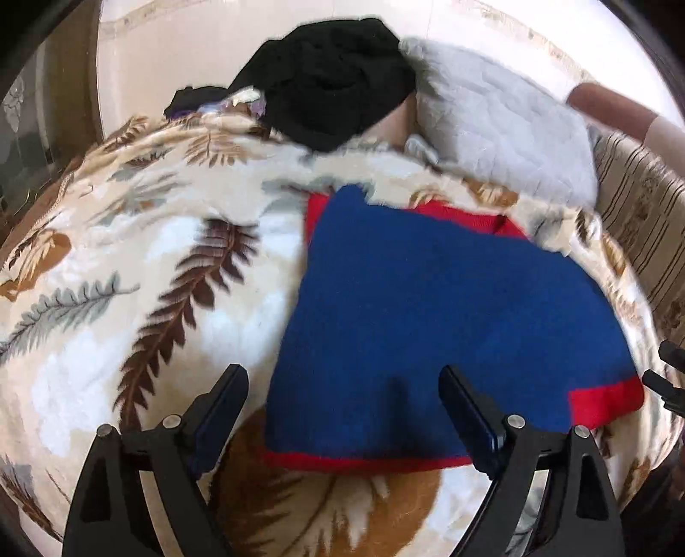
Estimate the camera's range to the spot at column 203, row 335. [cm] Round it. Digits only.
15

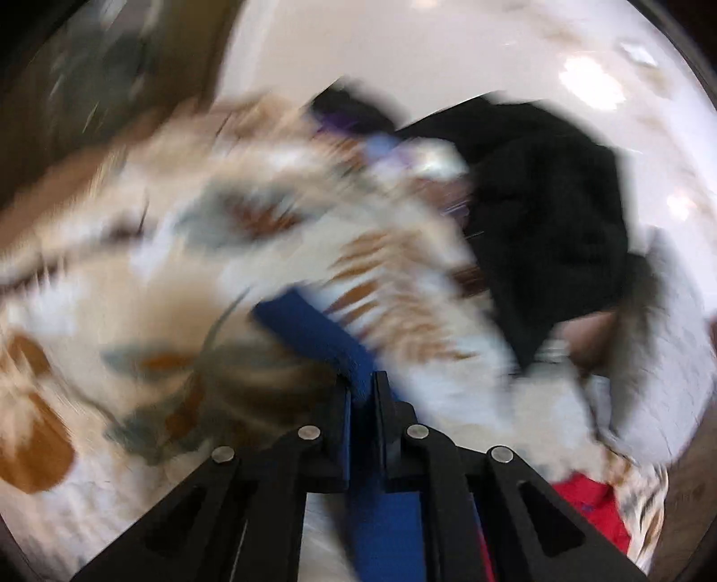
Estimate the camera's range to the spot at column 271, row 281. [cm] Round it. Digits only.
21

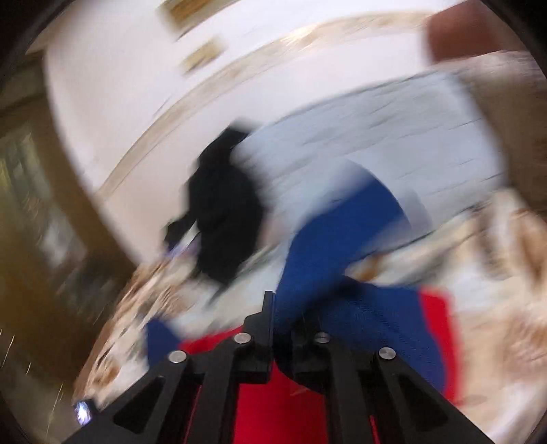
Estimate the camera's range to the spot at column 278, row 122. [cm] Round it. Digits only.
42

